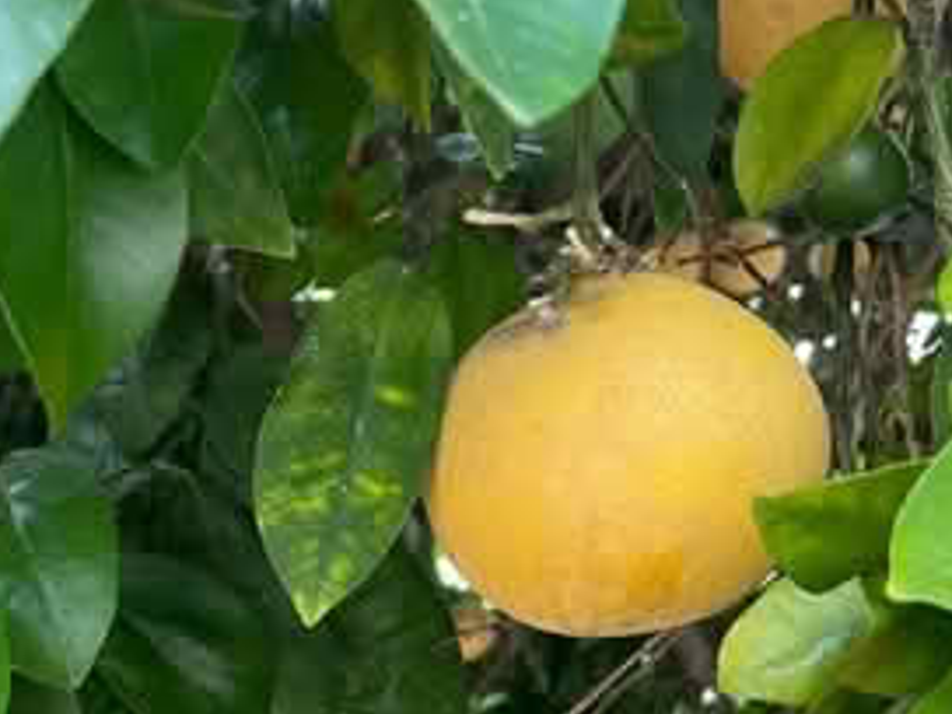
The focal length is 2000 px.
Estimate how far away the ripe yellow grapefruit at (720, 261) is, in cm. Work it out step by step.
Opposite edges: (666, 243), (774, 286)
Physical size ≈ 5.2 cm
Size in pixels = √((774 - 666)² + (286 - 243)²) = 116 px
Distance = focal length × physical size / size in pixels = 2000 × 5.2 / 116 = 89.7 cm
